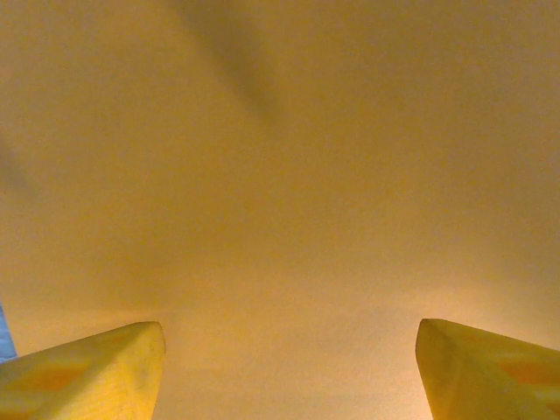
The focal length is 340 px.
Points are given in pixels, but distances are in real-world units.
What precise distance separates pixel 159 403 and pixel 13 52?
11.4 cm

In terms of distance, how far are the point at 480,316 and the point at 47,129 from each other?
0.14 m

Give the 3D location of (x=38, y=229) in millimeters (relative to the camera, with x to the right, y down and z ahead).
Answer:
(-67, 5, 93)

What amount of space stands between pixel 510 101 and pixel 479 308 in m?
0.06

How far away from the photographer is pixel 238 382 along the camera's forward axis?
11.8cm

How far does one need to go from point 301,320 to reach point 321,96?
2.66 inches

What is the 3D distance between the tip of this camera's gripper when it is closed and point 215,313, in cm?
2.6

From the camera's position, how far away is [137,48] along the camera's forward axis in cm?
7.8

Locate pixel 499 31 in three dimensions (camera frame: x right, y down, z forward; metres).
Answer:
(0.051, -0.042, 0.080)

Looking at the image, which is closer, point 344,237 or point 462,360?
point 462,360

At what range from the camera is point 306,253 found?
10.0cm

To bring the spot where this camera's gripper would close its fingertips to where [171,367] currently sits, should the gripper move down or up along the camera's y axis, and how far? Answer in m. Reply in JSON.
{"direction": "down", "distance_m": 0.018}

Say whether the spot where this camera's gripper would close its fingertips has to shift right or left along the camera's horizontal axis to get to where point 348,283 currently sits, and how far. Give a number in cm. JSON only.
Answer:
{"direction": "right", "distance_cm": 1.8}

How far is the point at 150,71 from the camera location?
80 millimetres

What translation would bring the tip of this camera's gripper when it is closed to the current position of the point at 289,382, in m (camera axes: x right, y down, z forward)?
(0.000, 0.025, 0.026)

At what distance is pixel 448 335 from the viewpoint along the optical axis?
0.08 m

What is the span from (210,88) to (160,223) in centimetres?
3.9

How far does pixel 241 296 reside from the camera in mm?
104

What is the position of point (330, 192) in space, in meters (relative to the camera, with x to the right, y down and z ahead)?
(0.012, -0.005, 0.093)

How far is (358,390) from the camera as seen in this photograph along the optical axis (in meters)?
0.12

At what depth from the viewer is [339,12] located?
0.253ft

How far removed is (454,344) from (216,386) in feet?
0.27

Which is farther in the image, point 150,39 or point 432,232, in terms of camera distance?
point 432,232

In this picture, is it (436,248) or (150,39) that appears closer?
(150,39)

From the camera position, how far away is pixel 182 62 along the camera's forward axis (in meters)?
0.08
